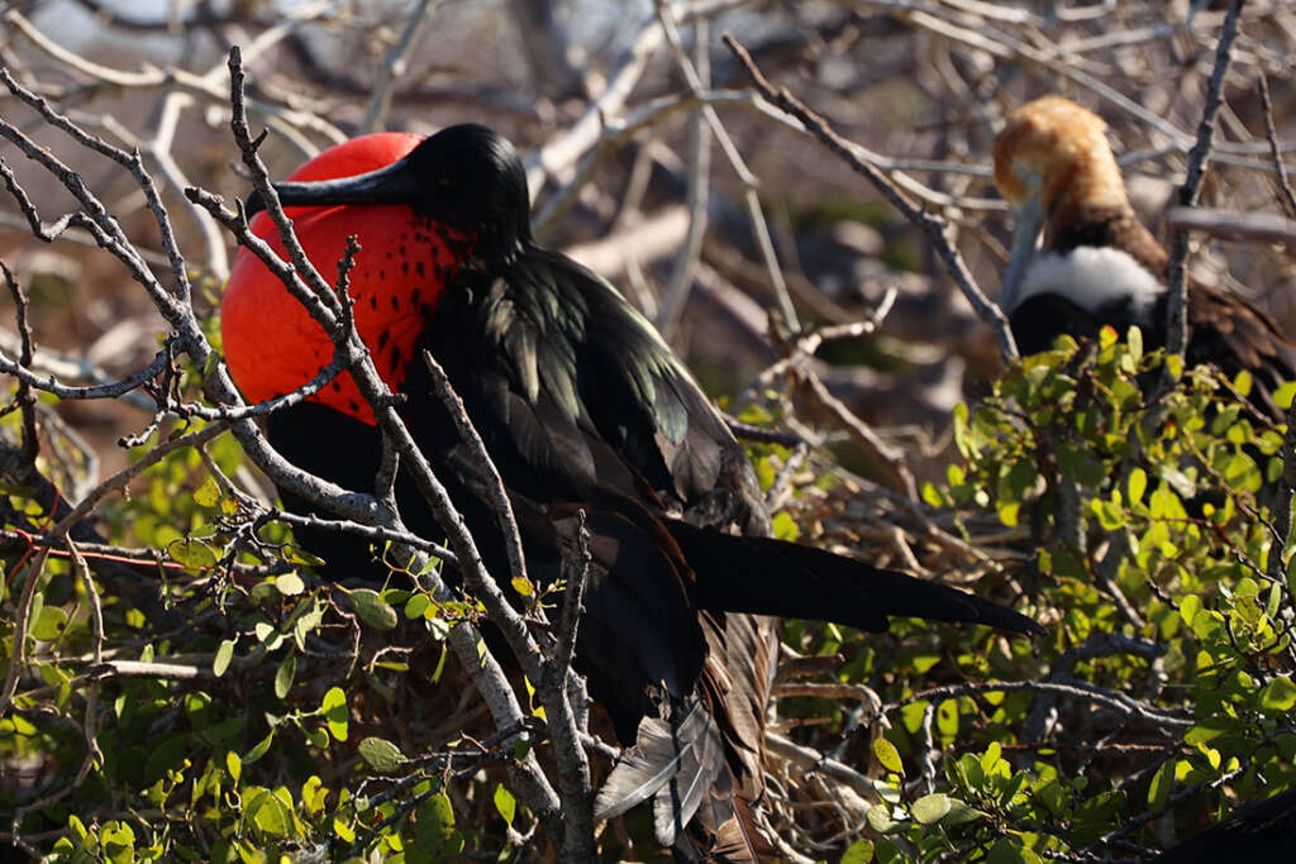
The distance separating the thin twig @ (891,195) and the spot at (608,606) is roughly 0.4 metres.
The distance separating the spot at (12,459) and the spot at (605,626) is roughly 0.4 metres.
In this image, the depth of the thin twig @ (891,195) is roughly 1.5 metres.
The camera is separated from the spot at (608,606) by 1.3 metres.
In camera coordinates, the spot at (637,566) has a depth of 1.3 metres.
